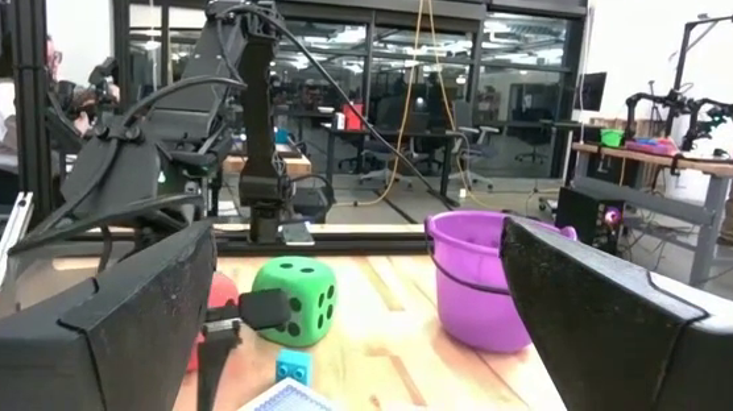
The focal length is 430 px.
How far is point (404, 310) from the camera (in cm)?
57.4
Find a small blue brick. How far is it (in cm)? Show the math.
Position in the image: (294, 360)
Edge pixels: (276, 364), (311, 369)
Apparent size = √((311 - 276)² + (369 - 364)²) = 35 px
Actual size ≈ 3.4 cm
Distance = focal length × actual size / apparent size = 430 × 3.4 / 35 = 41.8 cm
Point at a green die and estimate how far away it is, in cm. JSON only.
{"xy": [299, 274], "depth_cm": 48.2}
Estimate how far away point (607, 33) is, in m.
4.193
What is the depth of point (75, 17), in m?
3.338
